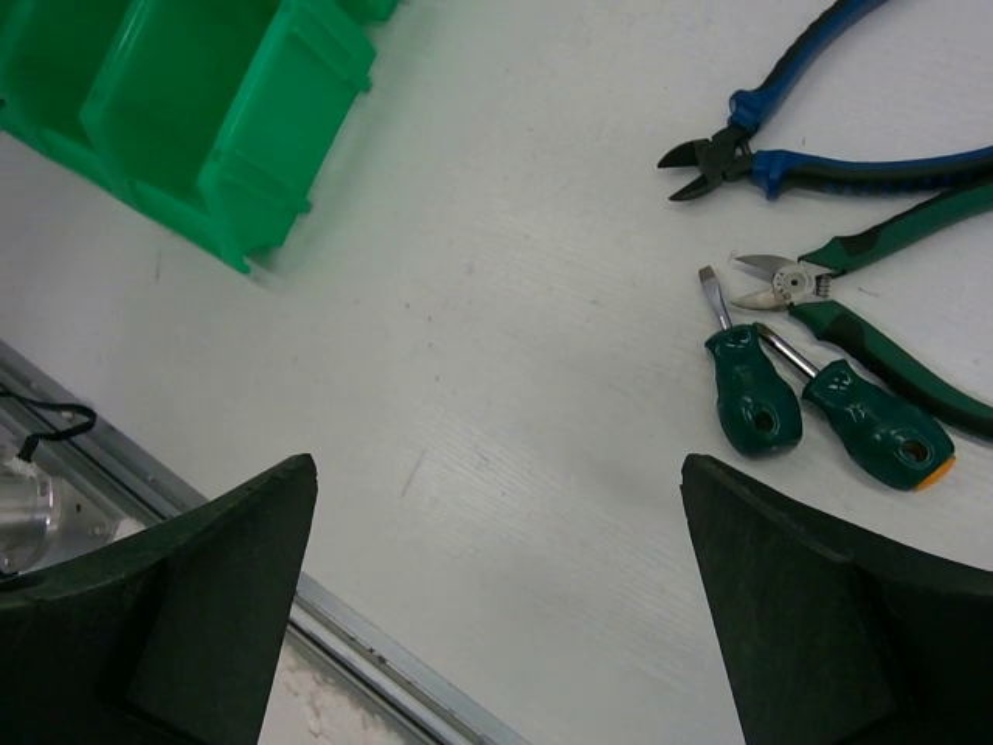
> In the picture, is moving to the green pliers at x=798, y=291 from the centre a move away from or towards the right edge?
Towards.
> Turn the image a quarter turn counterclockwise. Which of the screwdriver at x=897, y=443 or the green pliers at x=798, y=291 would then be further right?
The screwdriver.
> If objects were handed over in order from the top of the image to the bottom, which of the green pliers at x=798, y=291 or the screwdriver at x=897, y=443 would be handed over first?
The green pliers.
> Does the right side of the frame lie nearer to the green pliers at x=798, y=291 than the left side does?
Yes.
